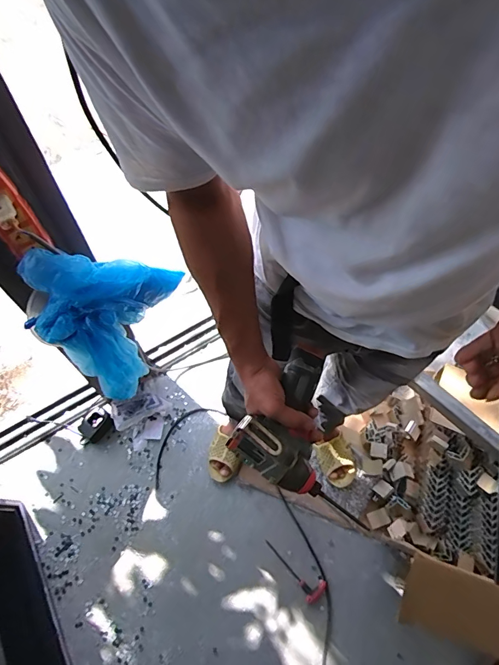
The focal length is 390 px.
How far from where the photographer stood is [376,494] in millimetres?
1144

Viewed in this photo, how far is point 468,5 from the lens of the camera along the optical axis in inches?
6.76

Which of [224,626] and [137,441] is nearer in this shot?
[224,626]

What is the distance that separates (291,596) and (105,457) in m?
0.658

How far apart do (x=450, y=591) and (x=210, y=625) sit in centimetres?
62.8

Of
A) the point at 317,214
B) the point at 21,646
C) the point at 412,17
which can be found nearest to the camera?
the point at 412,17

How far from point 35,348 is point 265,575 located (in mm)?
1064

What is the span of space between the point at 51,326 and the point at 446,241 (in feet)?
2.219

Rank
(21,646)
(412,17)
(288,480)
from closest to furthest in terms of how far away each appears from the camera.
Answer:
(412,17), (288,480), (21,646)

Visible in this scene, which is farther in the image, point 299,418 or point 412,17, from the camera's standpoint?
point 299,418

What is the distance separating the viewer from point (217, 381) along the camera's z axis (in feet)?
4.446

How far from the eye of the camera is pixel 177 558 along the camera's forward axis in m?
1.084

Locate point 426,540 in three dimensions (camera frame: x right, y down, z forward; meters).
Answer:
(0.461, 0.541, 1.023)

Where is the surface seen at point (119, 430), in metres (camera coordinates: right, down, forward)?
(-0.390, 0.293, 1.180)

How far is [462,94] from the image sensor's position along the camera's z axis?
0.204 meters

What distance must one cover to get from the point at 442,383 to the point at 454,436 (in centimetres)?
14.8

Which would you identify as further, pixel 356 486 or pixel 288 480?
pixel 356 486

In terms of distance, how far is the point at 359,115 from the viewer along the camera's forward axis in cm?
22.2

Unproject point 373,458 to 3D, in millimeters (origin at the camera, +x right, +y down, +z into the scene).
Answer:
(373, 379, 1182)

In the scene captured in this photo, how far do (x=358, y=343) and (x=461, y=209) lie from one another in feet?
1.057

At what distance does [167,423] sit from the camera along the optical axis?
1.265 metres

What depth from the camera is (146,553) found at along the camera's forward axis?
1084 millimetres

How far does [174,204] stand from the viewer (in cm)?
44.5
